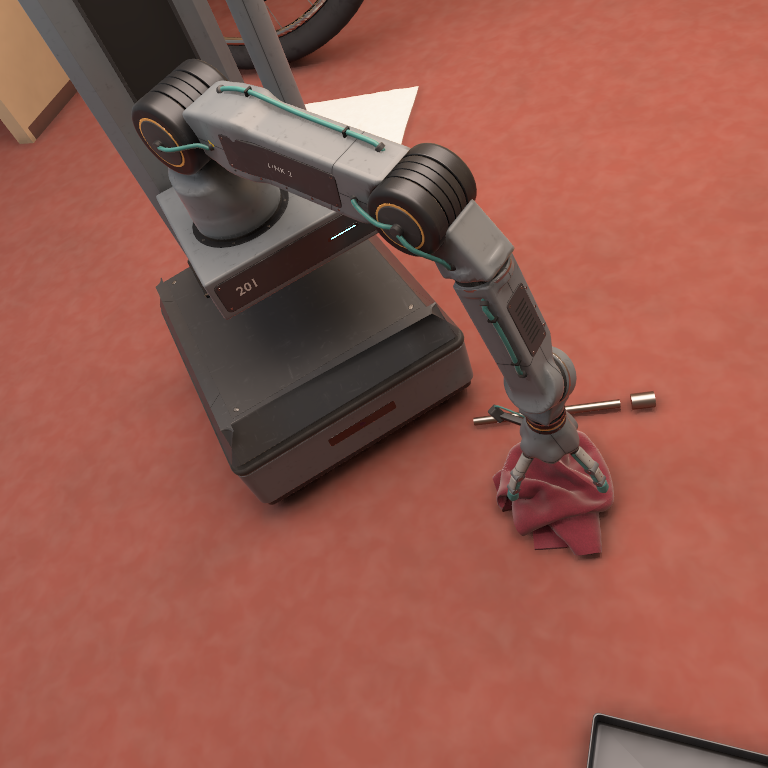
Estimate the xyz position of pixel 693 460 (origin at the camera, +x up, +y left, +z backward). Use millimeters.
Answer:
(-131, -529, -1218)

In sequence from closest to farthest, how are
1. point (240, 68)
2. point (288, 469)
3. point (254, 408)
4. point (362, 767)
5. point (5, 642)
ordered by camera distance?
point (362, 767) → point (254, 408) → point (288, 469) → point (5, 642) → point (240, 68)

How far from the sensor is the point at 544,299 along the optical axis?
1517mm

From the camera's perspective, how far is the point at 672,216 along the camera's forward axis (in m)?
1.56

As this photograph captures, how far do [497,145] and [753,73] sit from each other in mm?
643

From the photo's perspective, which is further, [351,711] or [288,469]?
[288,469]

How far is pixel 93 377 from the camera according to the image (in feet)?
5.76

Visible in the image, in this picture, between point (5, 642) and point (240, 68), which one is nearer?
point (5, 642)

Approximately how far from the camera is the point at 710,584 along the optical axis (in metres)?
1.09

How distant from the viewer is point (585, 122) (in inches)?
72.01

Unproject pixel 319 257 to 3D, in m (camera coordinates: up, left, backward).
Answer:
(0.198, 0.101, -1.114)

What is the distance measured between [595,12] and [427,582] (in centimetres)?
179.0

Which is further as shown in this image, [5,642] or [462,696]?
[5,642]

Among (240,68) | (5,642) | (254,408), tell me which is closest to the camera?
(254,408)

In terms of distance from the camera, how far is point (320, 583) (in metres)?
1.27

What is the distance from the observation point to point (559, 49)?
2055mm

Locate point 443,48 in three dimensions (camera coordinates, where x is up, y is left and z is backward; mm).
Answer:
(1049, -186, -2229)

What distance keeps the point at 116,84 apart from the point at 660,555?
112.6cm

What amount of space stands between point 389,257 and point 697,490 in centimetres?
69.4

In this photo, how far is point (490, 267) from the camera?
832mm

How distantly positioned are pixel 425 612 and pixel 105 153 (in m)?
1.97

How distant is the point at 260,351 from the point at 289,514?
323 millimetres

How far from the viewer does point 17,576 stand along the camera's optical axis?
1.46 metres
